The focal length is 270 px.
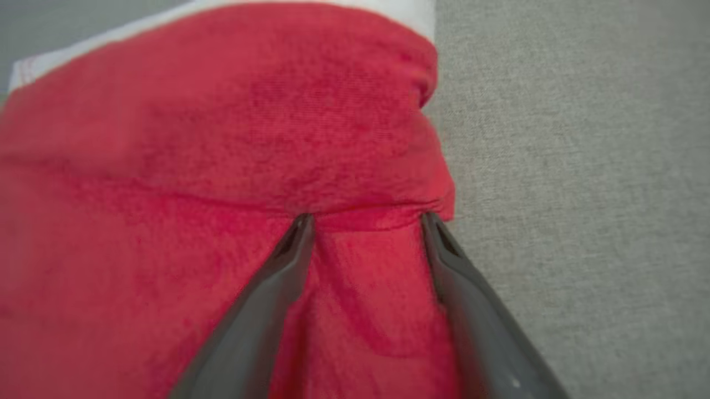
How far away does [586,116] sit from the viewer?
0.417ft

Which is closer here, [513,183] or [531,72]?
[513,183]

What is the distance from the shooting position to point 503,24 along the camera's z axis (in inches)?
6.08

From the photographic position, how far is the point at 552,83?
0.135 m

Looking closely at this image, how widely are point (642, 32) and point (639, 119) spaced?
0.065 metres

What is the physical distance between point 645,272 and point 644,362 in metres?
0.033

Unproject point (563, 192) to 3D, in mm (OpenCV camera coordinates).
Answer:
(90, -2, 115)

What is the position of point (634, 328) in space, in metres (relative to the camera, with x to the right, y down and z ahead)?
(0.105, 0.049, 0.096)

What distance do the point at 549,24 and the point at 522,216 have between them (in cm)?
12.2

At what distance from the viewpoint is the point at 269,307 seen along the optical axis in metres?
0.072

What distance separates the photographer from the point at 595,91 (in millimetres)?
131

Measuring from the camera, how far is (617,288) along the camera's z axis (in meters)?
0.100

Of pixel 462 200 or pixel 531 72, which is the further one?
pixel 531 72

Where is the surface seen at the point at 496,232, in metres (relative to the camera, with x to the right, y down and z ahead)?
(0.059, 0.014, 0.112)

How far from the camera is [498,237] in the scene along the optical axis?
0.111 meters

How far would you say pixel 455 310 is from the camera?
0.073 m

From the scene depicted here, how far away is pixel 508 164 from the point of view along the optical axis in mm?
121

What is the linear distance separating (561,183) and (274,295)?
124 millimetres

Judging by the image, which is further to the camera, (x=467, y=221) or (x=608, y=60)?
(x=608, y=60)

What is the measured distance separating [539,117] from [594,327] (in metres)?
0.093

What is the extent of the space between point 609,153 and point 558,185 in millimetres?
31
